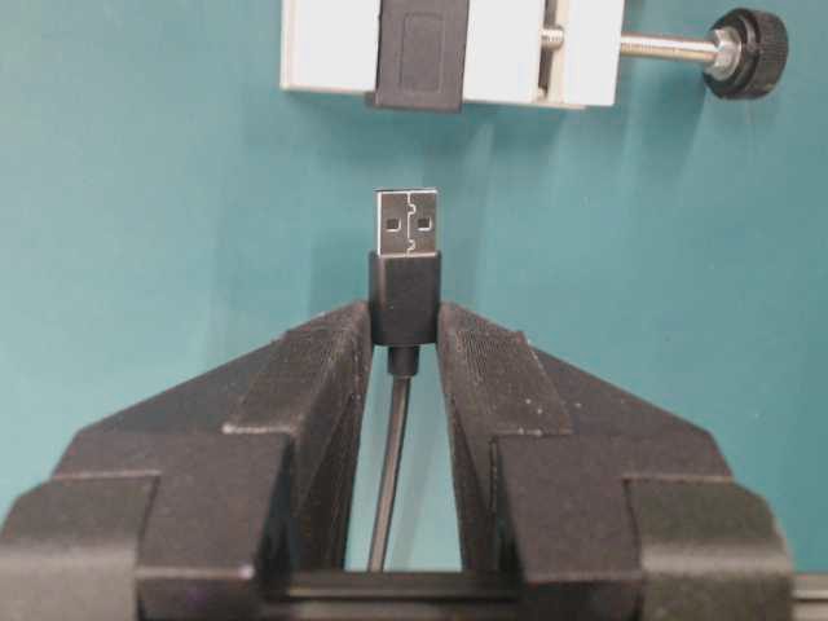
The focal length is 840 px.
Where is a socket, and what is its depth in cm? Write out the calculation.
Location: (421, 53)
Edge pixels: (378, 51), (465, 56)
Apparent size = √((465 − 378)² + (56 − 51)²) = 87 px
Real size ≈ 2.2 cm
Distance = focal length × real size ÷ apparent size = 840 × 2.2 ÷ 87 = 21.2 cm
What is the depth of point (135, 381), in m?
0.232
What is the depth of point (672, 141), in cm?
25.6
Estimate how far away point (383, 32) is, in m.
0.206
